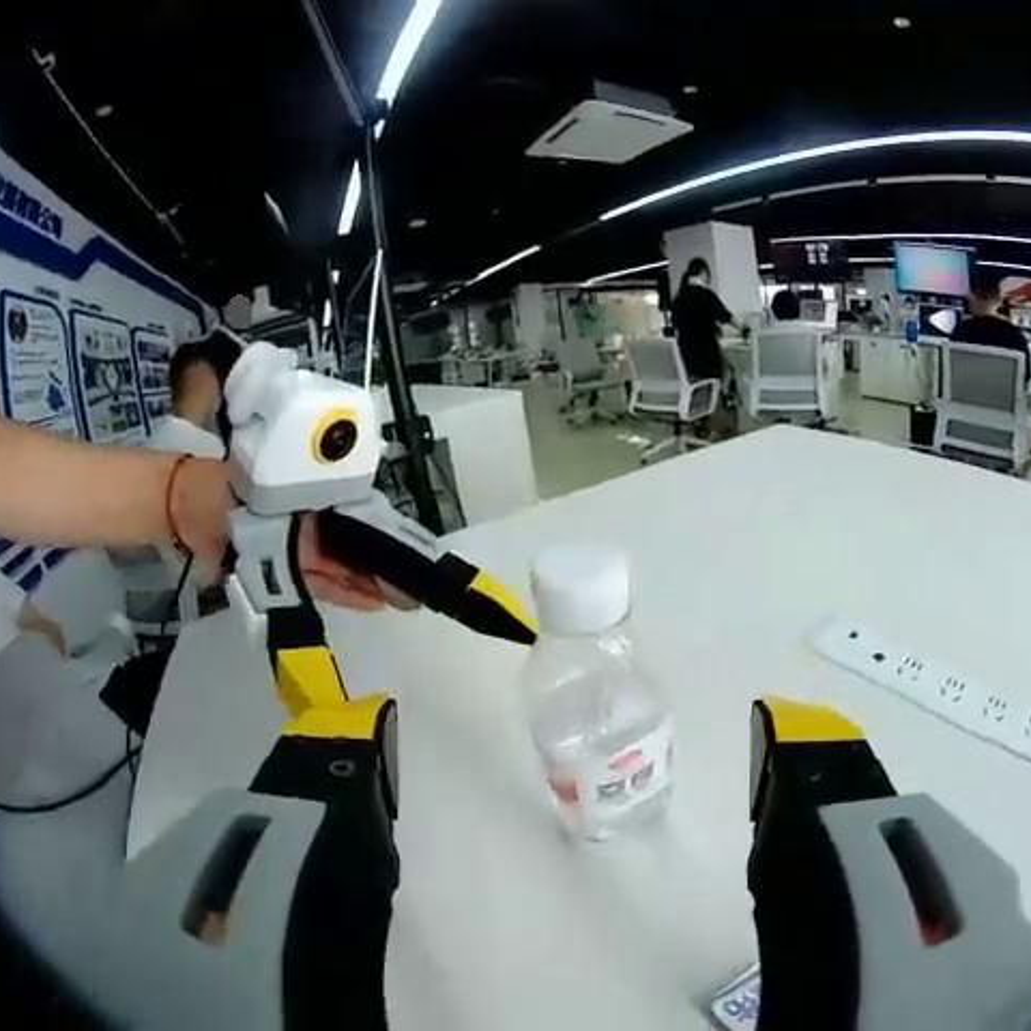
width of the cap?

~0.030 m

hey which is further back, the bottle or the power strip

The power strip

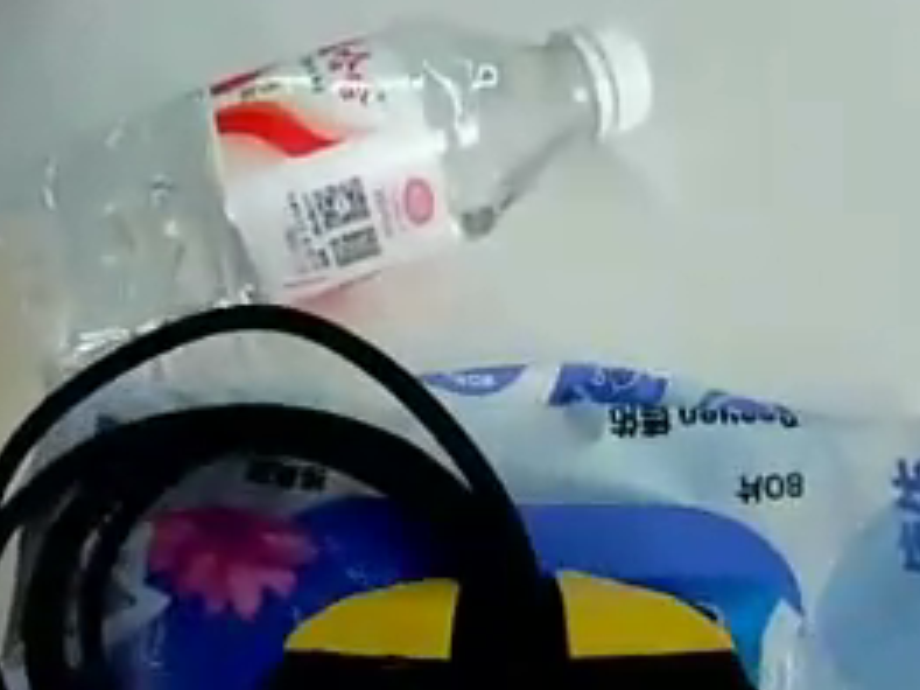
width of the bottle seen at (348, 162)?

~0.054 m

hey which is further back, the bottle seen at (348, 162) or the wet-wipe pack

The bottle

